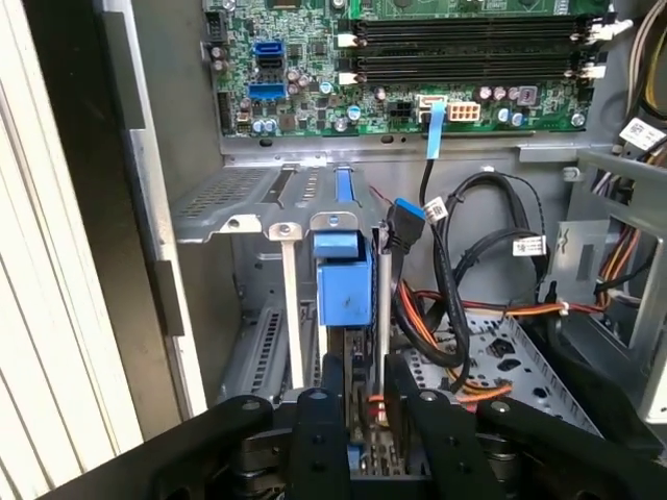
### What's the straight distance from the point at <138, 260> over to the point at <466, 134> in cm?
23.3

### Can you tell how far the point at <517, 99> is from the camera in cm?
26.4

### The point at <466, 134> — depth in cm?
28.7

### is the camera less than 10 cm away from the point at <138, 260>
nope

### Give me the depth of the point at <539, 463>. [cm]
9.3

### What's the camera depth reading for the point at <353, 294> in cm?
16.5

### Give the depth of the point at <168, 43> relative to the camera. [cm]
18.9

